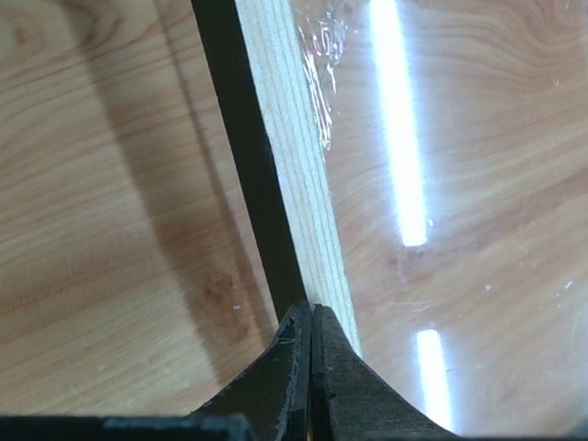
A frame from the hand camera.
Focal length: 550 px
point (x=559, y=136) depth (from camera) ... 28.2 centimetres.
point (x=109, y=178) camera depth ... 16.6 centimetres.
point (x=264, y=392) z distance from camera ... 8.6 centimetres.
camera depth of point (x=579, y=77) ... 28.6 centimetres.
